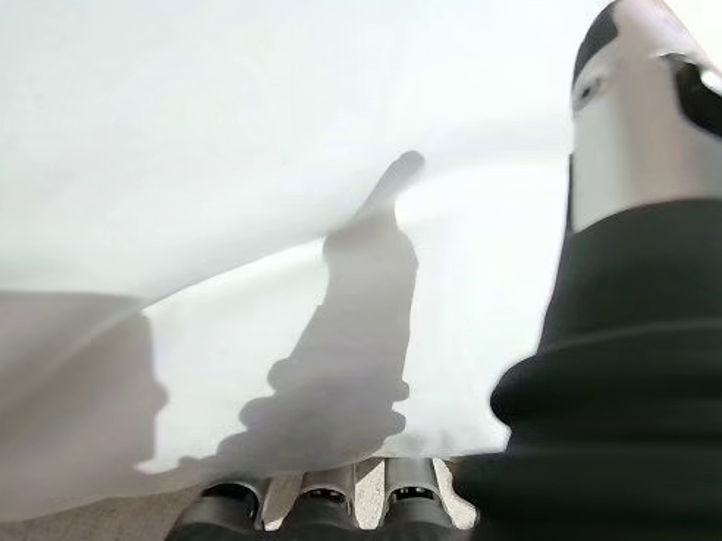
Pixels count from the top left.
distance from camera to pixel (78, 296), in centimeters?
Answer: Somewhere near 13.6 cm.
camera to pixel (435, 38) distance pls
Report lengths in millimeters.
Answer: Roughly 247 mm.
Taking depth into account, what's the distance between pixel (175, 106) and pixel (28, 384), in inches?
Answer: 4.0 in
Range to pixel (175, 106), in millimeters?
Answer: It's roughly 167 mm from the lens.
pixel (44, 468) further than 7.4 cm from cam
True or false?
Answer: true
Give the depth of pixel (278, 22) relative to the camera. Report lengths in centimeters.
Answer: Pixel (278, 22) sits about 19.5 cm away.
